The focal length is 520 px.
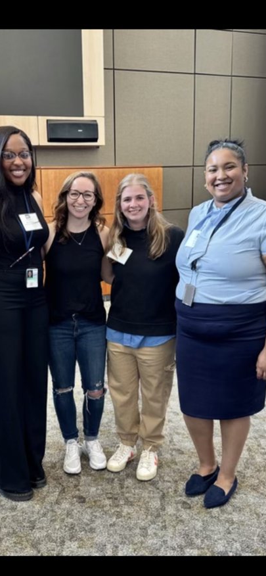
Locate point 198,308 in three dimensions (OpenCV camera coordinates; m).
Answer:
(0.23, 0.07, 1.82)

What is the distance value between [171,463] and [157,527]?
50 centimetres

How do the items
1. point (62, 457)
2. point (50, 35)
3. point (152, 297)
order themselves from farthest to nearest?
point (50, 35)
point (62, 457)
point (152, 297)

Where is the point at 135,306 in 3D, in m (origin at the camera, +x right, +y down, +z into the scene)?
(0.01, 0.07, 2.07)

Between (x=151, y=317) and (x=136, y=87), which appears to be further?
(x=136, y=87)

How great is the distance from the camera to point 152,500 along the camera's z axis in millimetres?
2060

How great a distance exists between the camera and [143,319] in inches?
81.7

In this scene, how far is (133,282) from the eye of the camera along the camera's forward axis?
2049 mm

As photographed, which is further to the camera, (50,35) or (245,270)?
(50,35)

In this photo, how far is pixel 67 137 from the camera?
15.9 ft

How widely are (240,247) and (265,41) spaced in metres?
4.95

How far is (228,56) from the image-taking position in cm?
567

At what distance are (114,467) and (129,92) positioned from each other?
4114 millimetres

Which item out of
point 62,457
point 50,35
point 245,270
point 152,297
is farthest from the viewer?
point 50,35

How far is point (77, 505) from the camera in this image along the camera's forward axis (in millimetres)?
2023

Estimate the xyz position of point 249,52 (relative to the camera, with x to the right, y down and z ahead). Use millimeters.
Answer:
(1284, -2586, 5740)

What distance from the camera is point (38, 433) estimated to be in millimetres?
2101

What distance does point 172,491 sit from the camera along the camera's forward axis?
2124 millimetres

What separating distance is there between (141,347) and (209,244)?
0.56 metres

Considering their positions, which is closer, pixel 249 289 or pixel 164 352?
pixel 249 289

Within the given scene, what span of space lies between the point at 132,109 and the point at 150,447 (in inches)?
157

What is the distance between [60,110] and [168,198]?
1.54 metres

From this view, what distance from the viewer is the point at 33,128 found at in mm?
4728
